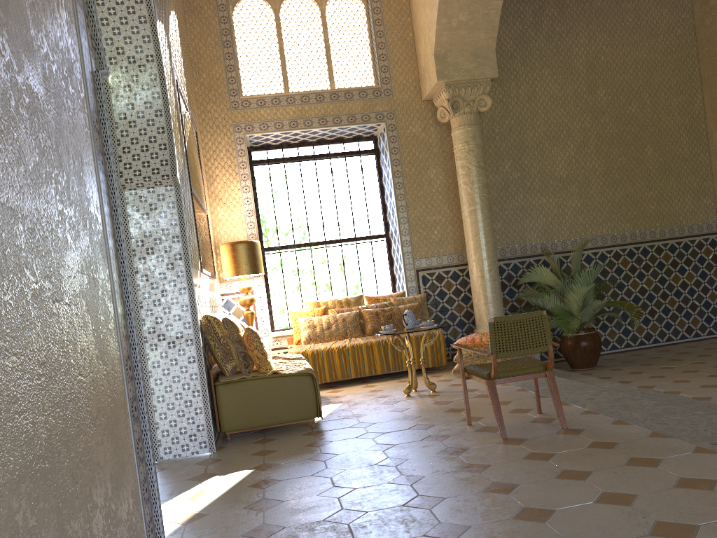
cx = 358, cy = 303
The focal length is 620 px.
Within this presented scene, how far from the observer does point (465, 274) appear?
1279 cm

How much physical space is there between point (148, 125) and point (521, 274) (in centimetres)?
842

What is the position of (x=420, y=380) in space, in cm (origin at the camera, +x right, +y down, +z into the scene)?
(106, 132, 1059)

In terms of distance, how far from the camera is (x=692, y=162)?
13564 mm

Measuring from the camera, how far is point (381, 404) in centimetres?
885

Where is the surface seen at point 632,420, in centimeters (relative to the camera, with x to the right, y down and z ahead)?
(275, 117, 621)

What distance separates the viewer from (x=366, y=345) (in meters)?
11.1

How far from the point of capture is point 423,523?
4.23 meters

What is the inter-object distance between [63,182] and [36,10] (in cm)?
74

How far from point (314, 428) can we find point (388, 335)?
404 centimetres

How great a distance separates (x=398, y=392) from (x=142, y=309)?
4.26 meters

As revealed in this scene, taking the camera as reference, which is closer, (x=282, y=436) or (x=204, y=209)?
(x=282, y=436)

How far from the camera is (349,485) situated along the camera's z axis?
17.4 ft

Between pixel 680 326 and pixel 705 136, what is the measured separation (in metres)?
4.20

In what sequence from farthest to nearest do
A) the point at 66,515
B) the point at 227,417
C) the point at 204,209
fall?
the point at 204,209 → the point at 227,417 → the point at 66,515

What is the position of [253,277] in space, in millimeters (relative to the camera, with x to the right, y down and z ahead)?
(-2051, -507, 12146)

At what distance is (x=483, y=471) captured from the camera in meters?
5.18

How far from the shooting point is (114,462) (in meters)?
3.00

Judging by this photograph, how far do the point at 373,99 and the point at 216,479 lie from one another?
8.89 metres

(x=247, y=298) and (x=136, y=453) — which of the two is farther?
(x=247, y=298)

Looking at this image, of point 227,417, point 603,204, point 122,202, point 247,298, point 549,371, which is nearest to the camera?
point 549,371

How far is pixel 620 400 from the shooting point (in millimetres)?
7190

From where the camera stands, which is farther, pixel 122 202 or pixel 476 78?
pixel 476 78
